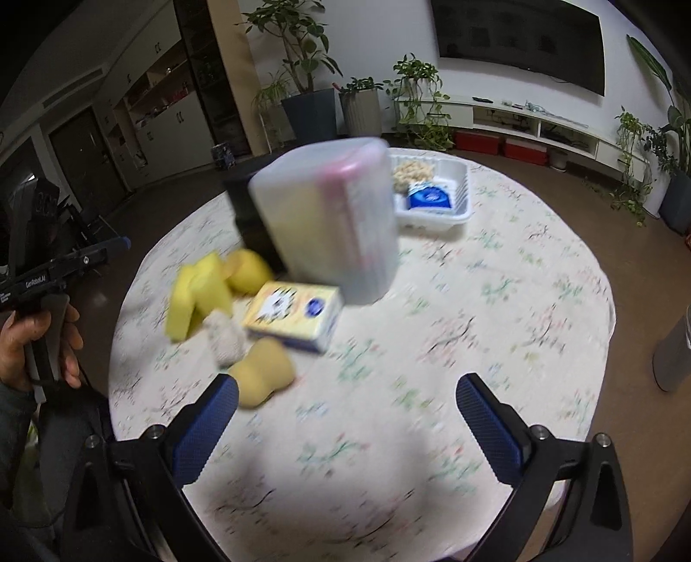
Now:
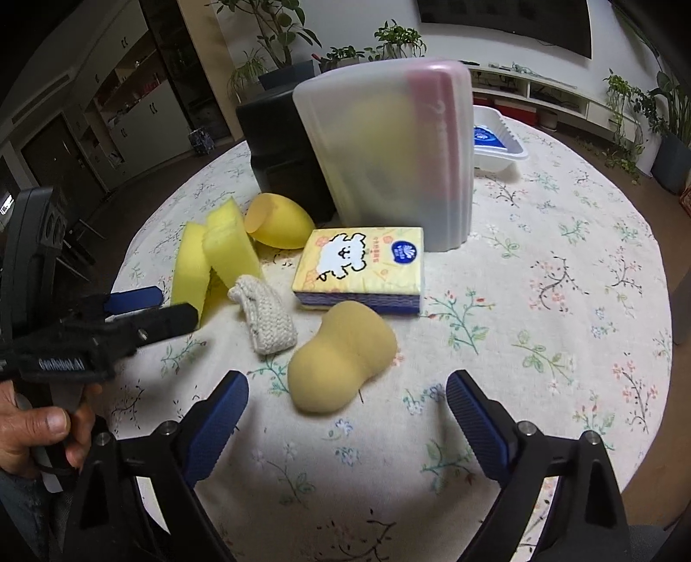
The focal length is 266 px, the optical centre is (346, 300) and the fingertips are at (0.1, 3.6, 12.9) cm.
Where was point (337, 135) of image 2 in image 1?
[277, 217]
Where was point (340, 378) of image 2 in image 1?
[253, 389]
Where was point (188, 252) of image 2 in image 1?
[179, 289]
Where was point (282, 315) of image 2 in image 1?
[233, 341]
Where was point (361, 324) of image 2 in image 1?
[268, 357]
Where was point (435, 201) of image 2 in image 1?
[346, 270]
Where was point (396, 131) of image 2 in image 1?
[312, 220]
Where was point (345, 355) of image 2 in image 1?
[257, 375]
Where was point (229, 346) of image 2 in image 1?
[202, 355]
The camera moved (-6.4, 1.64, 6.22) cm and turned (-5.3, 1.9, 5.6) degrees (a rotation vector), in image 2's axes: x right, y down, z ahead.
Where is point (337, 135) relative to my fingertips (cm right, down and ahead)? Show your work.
Same point in image 1: (277, 217)
Lens distortion: too large to triangulate
Depth ≈ 13.0 cm
Right of the camera ≈ -0.5 cm
Down from the camera ≈ -9.4 cm
Offset = (right, down, depth) - fingertips = (-0.5, -9.4, 13.0) - (0.1, 3.6, 12.9) = (-0.6, -13.0, 0.1) cm
Would closing now pinch that exact spot? no
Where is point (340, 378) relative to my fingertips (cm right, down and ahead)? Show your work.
Same point in image 1: (253, 389)
Lens distortion: too large to triangulate
Depth ≈ 11.0 cm
Right of the camera = (x - centre x) · depth / focal length = (340 - 346) · 11.0 / 266 = -0.2 cm
Down from the camera = (y - centre y) · depth / focal length = (378 - 300) · 11.0 / 266 = 3.2 cm
Offset = (right, down, depth) - fingertips = (-0.2, 3.2, 11.0) - (0.1, 3.6, 12.9) = (-0.3, -0.4, -1.9) cm
Would closing now pinch that exact spot? yes
